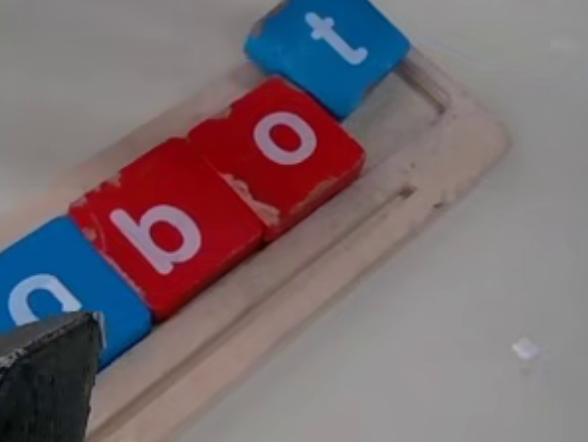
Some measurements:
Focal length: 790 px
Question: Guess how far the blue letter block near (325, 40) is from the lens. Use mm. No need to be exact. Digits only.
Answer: 190

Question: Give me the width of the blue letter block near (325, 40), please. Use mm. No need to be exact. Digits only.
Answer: 30

